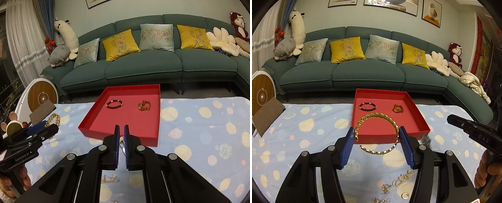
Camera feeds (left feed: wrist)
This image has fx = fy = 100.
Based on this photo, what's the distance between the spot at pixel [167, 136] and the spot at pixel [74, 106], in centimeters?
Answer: Roughly 46.4 centimeters in a straight line.
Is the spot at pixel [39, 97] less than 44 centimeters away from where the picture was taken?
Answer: no
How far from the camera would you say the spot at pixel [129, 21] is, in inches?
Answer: About 44.9 inches from the camera.
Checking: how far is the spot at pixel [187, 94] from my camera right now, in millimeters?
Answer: Close to 918 millimeters.
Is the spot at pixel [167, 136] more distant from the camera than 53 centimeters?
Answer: no
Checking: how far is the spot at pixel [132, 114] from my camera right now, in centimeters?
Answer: 36.5 centimeters.
